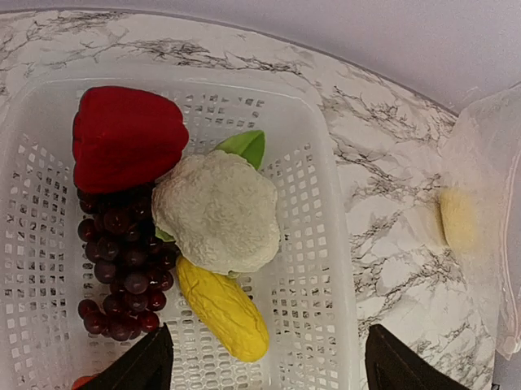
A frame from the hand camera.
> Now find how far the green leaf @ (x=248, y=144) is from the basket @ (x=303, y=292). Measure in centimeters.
14.7 centimeters
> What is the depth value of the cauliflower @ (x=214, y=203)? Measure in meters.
0.190 meters
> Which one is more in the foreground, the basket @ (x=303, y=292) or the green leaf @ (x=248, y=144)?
The basket
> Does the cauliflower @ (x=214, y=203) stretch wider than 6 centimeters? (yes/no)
Yes
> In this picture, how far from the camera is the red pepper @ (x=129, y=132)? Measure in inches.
6.4 inches
